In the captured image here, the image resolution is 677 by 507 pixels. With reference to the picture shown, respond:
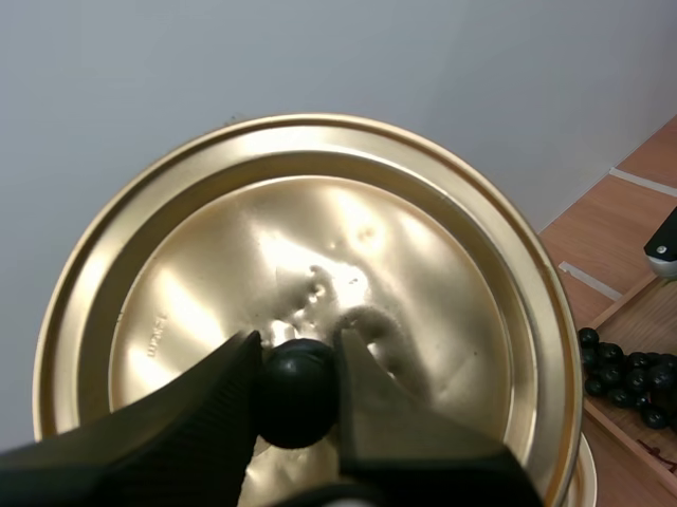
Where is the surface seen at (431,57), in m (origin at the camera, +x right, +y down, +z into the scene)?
(0.079, -0.181, 0.379)

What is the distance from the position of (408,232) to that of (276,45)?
23.5cm

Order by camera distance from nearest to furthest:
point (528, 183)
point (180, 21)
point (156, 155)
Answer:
point (180, 21), point (156, 155), point (528, 183)

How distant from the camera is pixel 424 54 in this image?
1.227 ft

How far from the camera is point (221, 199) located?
0.525 ft

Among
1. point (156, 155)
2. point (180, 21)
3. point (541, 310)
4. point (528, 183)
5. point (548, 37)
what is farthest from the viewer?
point (528, 183)

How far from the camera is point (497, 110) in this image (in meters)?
0.45

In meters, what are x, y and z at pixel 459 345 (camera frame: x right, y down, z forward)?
(0.040, 0.033, 0.146)

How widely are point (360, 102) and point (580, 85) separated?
298 millimetres

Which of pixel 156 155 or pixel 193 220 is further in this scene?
pixel 156 155

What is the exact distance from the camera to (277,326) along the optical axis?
0.491 ft

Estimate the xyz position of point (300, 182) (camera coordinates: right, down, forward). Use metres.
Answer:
(-0.017, -0.027, 0.159)

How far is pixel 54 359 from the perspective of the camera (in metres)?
0.14

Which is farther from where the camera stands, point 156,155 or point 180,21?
point 156,155

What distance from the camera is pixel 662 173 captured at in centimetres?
54.5

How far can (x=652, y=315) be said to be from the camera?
1.436ft

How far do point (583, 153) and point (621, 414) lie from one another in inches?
13.00

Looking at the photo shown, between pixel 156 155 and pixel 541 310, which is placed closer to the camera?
pixel 541 310

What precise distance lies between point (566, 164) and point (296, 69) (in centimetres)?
39.5

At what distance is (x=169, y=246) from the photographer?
0.16 m

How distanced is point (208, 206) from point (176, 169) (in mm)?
18

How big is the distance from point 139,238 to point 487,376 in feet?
0.45

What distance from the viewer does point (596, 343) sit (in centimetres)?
42.3
